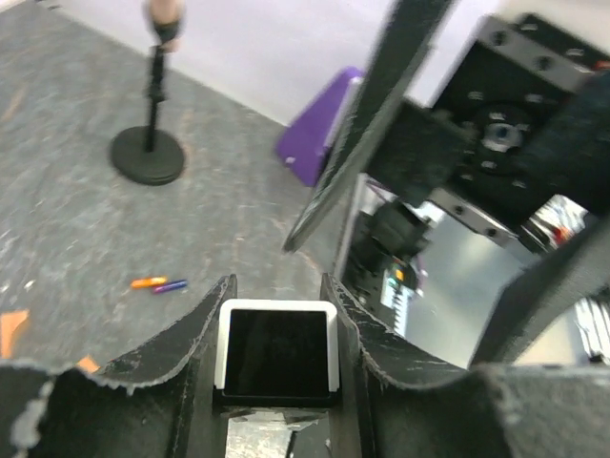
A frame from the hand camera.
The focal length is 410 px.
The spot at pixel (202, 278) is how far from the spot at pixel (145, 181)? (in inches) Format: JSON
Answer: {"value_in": 6.9}
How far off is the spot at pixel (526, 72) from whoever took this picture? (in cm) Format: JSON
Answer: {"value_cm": 17.7}
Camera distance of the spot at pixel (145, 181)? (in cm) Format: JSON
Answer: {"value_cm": 59.9}
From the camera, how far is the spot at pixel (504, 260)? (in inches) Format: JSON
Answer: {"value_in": 33.4}
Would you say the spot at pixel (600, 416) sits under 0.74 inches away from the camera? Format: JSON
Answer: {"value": false}
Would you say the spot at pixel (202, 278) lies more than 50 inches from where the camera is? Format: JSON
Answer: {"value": false}
